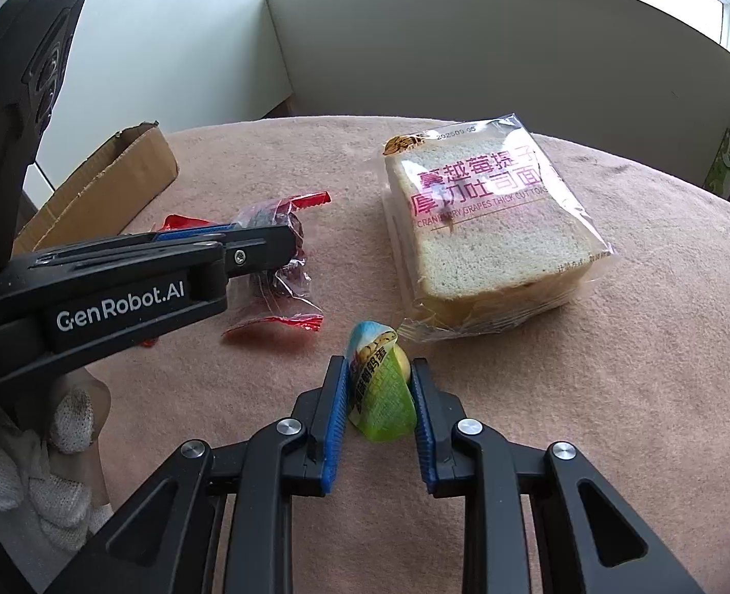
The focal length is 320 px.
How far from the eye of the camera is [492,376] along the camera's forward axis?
0.12 m

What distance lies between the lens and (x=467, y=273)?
0.12 m

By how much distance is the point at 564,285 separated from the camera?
0.11m

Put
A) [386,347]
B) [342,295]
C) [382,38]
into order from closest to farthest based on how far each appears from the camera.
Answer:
[386,347] < [342,295] < [382,38]

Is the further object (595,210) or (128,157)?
(128,157)

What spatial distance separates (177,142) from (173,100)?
19.6 centimetres

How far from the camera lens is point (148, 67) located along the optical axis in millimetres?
339

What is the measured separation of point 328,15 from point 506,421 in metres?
0.79

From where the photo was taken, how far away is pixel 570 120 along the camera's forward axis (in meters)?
0.49

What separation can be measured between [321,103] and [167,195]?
0.61 m

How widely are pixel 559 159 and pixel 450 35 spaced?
1.645ft

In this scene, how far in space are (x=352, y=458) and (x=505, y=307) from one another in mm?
83

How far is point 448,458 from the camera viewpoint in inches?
2.79

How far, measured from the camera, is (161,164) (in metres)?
0.25

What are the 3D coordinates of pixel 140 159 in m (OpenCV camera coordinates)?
(-0.217, -0.129, 0.226)

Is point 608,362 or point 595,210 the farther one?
point 595,210

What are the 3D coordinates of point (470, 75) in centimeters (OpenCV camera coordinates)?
(21.9, -46.3, 51.7)

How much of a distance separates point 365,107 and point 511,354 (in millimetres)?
747

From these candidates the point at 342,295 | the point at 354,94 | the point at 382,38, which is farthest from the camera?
the point at 354,94

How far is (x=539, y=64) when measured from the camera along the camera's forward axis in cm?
42.9

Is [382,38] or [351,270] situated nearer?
[351,270]

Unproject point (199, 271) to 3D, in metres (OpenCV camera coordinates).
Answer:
(-0.042, -0.006, 0.071)

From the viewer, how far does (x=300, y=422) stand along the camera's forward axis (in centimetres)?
8.0
